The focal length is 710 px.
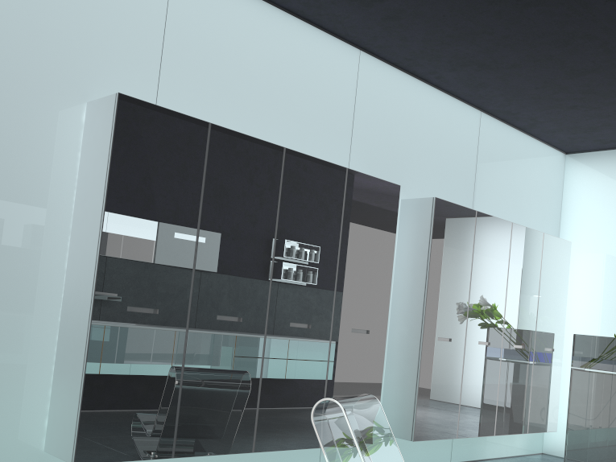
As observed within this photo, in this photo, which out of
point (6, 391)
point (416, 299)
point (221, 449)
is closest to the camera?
point (6, 391)

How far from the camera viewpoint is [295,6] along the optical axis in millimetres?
5761

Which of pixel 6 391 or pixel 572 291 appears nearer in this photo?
pixel 6 391

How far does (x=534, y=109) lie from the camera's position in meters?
7.67

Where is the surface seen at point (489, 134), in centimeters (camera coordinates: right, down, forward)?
(200, -106, 797)

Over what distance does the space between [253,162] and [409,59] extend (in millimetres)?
2322

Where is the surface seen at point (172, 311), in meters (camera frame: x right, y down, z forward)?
(-0.87, 0.52, 4.54)

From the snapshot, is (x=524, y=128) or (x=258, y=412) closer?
(x=258, y=412)

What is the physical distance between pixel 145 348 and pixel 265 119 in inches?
84.8

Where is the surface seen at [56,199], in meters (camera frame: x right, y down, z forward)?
(-1.56, -0.20, 4.43)

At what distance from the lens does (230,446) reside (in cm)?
484

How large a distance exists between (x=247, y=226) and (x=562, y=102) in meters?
4.02

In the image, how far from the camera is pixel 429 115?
283 inches

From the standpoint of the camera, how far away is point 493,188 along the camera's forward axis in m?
8.00

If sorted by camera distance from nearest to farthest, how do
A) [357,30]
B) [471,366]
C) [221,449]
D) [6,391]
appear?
1. [6,391]
2. [221,449]
3. [357,30]
4. [471,366]

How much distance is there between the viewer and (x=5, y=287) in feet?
13.7

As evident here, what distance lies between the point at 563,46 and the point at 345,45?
181cm

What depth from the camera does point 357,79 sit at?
253 inches

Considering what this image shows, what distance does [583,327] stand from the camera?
8658 mm

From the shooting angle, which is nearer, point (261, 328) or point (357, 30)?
point (261, 328)

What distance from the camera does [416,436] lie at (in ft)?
20.7

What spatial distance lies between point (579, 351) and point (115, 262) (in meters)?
5.59

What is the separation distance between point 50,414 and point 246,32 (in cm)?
313
